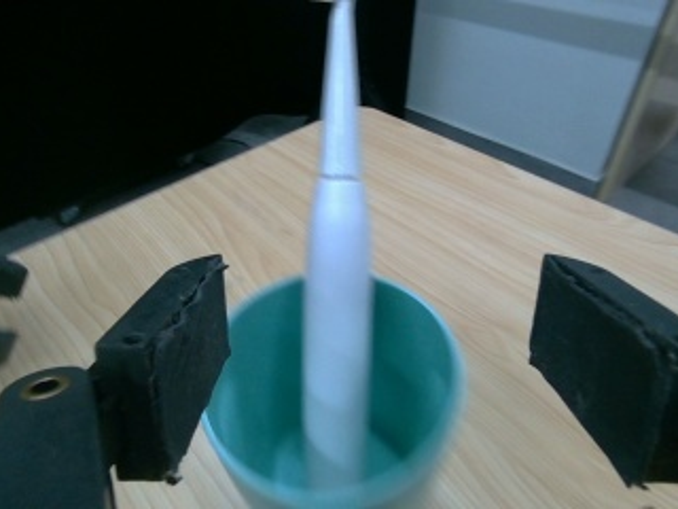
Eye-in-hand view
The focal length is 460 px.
Which of pixel (350, 253) and pixel (268, 314) is at the greater distance from the camera?

pixel (268, 314)

Depth comparison between pixel (473, 37) and pixel (265, 414): which is farther?

pixel (473, 37)

Need to know if pixel (168, 285) is further from the camera than pixel (507, 234). (Y/N)

N

Checking: how far is pixel (653, 370) from my camera right now?

roughly 6.7 centimeters

